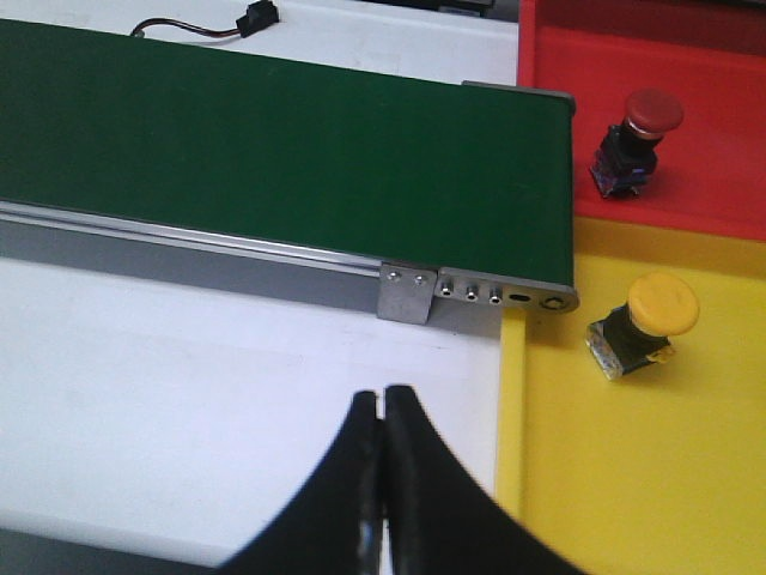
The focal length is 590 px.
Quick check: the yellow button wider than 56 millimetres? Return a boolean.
False
